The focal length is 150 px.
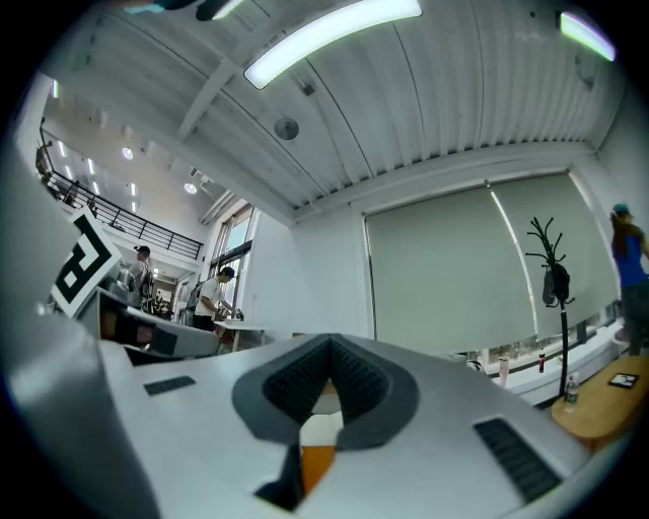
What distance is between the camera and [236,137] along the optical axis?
1202mm

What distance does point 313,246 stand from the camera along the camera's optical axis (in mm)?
2088

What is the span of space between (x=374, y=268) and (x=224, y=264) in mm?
4608

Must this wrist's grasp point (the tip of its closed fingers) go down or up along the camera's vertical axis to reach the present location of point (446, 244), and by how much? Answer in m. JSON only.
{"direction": "up", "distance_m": 0.216}

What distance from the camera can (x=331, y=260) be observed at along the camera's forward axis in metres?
1.881

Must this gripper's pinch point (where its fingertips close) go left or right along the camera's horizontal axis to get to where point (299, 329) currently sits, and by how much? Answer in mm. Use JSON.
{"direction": "left", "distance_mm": 370}

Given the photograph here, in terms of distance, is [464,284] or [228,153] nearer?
[464,284]

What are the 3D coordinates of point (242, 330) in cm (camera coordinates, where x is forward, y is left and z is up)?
(236.7, 154.0, -125.4)

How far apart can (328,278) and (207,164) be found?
6.161 feet

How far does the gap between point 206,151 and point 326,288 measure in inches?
81.24

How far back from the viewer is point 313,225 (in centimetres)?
222.0

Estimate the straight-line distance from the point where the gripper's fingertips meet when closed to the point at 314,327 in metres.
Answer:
1.766

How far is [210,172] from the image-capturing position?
131.8cm

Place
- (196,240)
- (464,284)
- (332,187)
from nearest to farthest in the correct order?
(464,284)
(332,187)
(196,240)

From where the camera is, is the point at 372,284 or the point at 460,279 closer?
the point at 460,279

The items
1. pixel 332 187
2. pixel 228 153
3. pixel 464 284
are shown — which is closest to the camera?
pixel 464 284

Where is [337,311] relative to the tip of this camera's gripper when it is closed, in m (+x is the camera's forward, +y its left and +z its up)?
(1.521, -0.087, -0.510)

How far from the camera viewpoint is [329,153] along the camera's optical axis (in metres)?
1.508

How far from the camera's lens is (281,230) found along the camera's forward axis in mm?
2607

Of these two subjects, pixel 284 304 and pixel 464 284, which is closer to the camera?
pixel 464 284

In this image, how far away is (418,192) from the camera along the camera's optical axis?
1579 millimetres

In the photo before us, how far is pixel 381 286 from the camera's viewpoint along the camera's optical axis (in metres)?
1.648

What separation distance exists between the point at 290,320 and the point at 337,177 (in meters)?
1.963

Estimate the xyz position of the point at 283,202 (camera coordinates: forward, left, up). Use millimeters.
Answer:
(2180, 700, 877)

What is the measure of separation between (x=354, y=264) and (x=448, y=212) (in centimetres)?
125.0

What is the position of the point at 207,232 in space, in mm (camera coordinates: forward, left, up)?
(5768, 5496, 1242)

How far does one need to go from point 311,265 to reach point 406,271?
3.782 ft
